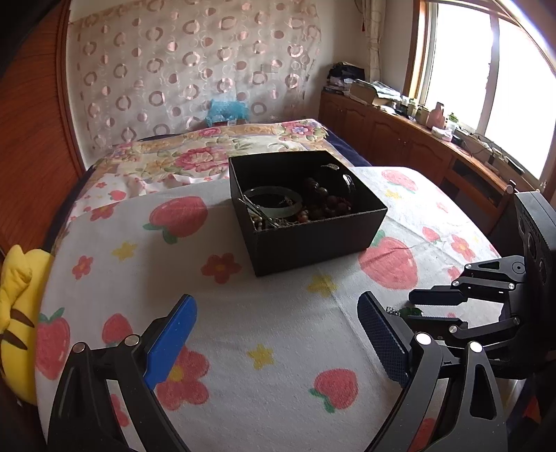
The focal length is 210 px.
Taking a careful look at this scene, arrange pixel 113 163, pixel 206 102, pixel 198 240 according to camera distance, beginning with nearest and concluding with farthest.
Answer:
1. pixel 198 240
2. pixel 113 163
3. pixel 206 102

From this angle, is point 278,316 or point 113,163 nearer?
point 278,316

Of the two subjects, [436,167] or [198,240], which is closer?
[198,240]

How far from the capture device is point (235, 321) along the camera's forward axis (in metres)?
0.16

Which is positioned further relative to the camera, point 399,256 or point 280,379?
point 399,256

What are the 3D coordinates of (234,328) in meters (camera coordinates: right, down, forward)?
(-0.034, 0.070, 0.151)

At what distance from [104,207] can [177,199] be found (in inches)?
5.14

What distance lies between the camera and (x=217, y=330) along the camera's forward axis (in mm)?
149

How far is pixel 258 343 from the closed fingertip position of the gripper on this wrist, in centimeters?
4.9

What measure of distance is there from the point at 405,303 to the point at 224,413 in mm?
182

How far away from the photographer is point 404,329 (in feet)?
0.24

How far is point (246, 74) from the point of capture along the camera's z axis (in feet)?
4.96

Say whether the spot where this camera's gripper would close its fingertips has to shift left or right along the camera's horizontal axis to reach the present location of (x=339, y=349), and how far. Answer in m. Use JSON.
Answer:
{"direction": "right", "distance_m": 0.048}

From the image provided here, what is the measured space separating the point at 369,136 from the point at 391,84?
2.292ft

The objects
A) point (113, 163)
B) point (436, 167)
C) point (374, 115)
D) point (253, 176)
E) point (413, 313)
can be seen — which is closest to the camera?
point (413, 313)

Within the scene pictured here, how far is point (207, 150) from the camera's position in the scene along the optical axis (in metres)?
1.00

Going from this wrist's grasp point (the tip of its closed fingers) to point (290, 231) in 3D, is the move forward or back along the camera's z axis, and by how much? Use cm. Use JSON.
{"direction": "forward", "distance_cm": 2.5}

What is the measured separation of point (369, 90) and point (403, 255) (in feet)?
5.57

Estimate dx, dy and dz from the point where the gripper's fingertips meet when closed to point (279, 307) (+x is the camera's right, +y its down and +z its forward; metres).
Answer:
(0.002, 0.022, 0.037)

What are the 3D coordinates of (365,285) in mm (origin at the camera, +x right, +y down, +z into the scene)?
(83, 46, 186)

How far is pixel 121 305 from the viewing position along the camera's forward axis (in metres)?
0.15

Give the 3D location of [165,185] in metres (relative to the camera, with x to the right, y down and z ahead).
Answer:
(-0.445, -0.203, 0.751)

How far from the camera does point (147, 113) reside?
1399 mm

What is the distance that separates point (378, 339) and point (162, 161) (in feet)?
3.71

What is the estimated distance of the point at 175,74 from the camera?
1.26 metres

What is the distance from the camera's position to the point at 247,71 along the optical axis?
1493 mm

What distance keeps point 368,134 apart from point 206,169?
1.34 meters
